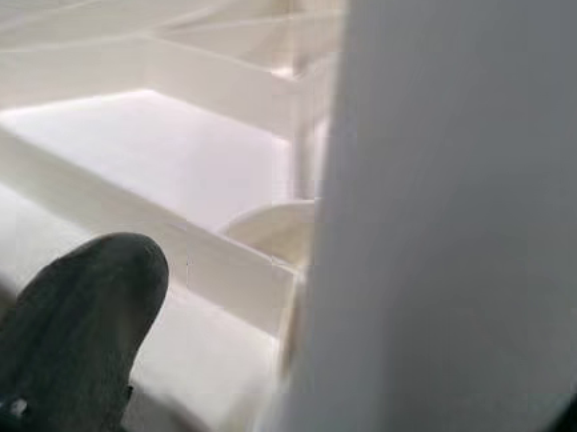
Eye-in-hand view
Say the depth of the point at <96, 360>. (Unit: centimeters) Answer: 6.8 cm from the camera.
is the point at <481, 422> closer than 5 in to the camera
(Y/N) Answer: Y
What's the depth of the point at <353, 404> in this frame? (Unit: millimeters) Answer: It's about 64 mm away.
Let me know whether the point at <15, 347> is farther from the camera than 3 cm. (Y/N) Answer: Y
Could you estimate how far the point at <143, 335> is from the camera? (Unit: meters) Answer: Somewhere near 0.087 m.
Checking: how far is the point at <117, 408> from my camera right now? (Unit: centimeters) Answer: Depth: 7.3 cm.
